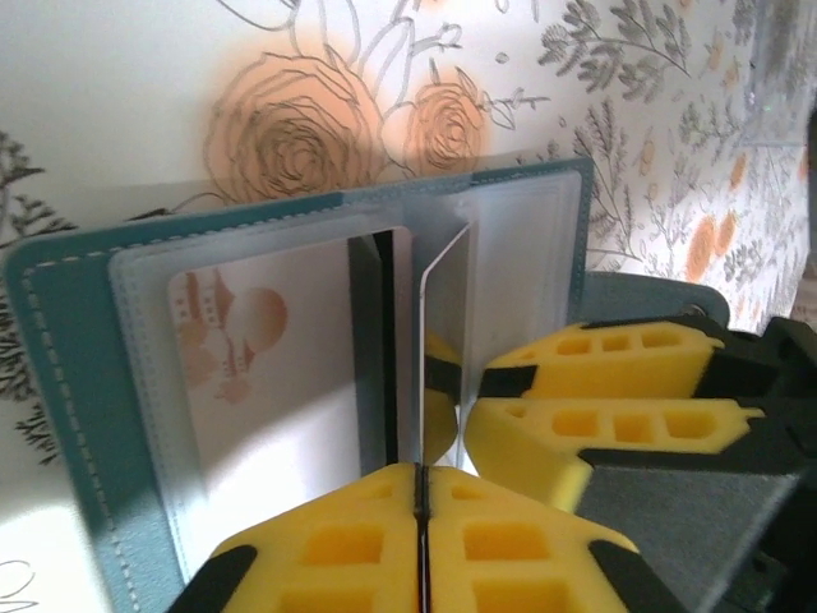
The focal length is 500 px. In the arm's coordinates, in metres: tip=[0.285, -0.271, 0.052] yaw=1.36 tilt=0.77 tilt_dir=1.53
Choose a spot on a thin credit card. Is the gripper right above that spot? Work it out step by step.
Thin credit card: at (421, 358)
Going straight down, the gripper lands at: (333, 428)
Error right in the image ≈ 0.023 m
Error up in the image ≈ 0.012 m
Image right, in the arm's axes = (cos(yaw), sin(yaw)) = (cos(1.36), sin(1.36)) = (0.209, 0.978)
Image up, in the arm's axes = (-sin(yaw), cos(yaw)) = (-0.978, 0.209)
Move = error right × image right + error up × image up = 0.023 × (0.209, 0.978) + 0.012 × (-0.978, 0.209) = (-0.007, 0.025) m
New position = tip + move = (0.285, -0.271) + (-0.007, 0.025) = (0.278, -0.246) m
Distance to move = √((-0.007)² + 0.025²) = 0.026 m
Lined up (within 0.02 m)? 0.026 ≥ 0.02, so no
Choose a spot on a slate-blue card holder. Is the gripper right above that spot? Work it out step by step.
Slate-blue card holder: at (77, 383)
Going straight down, the gripper lands at: (333, 428)
Error right in the image ≈ -0.046 m
Error up in the image ≈ 0.029 m
Image right, in the arm's axes = (cos(yaw), sin(yaw)) = (cos(1.36), sin(1.36)) = (0.209, 0.978)
Image up, in the arm's axes = (-sin(yaw), cos(yaw)) = (-0.978, 0.209)
Move = error right × image right + error up × image up = -0.046 × (0.209, 0.978) + 0.029 × (-0.978, 0.209) = (-0.038, -0.039) m
New position = tip + move = (0.285, -0.271) + (-0.038, -0.039) = (0.247, -0.310) m
Distance to move = √((-0.038)² + (-0.039)²) = 0.054 m
Lined up (within 0.02 m)? 0.054 ≥ 0.02, so no
